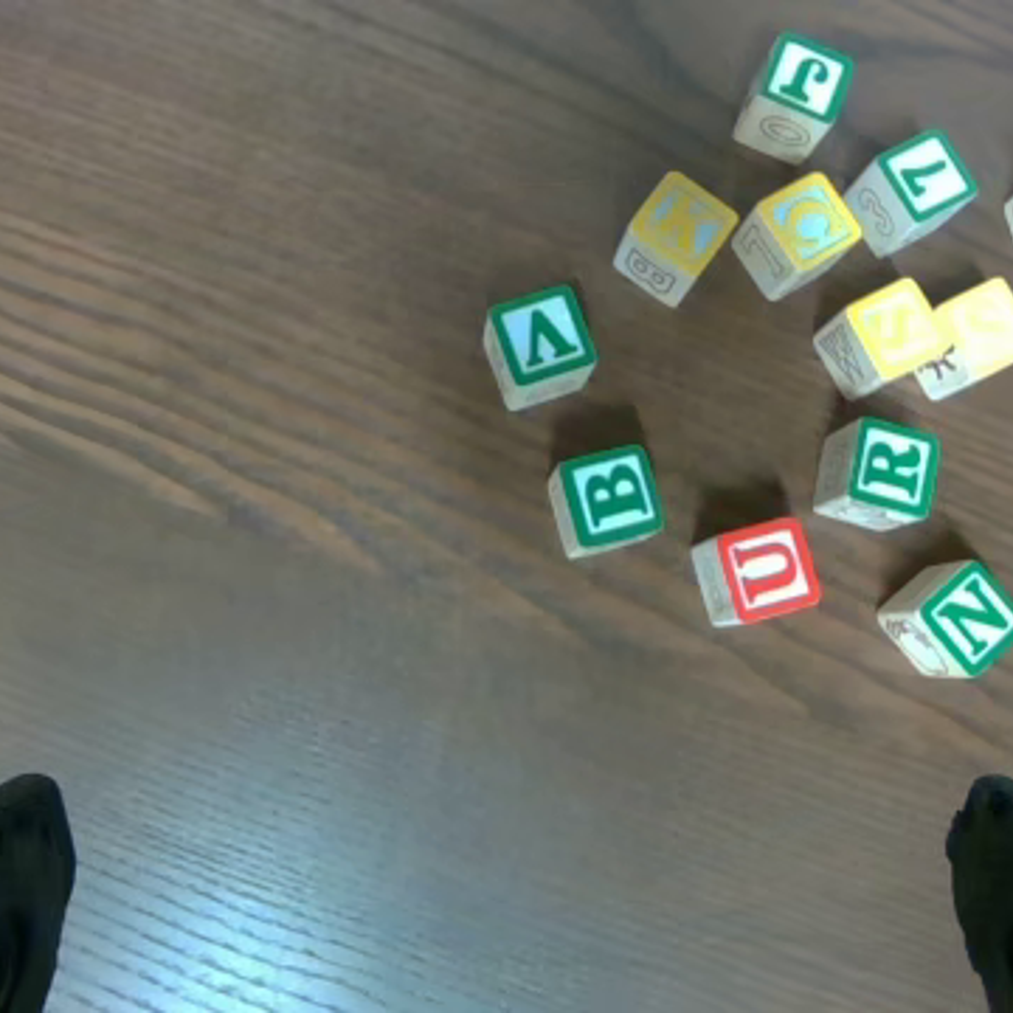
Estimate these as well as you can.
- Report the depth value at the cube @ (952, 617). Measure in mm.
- 305 millimetres or so.
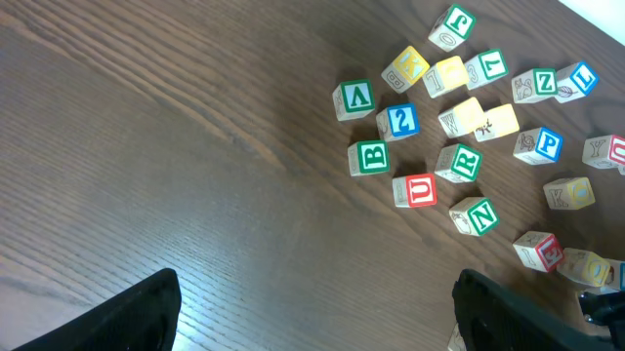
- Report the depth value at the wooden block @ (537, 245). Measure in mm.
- 325 millimetres or so.
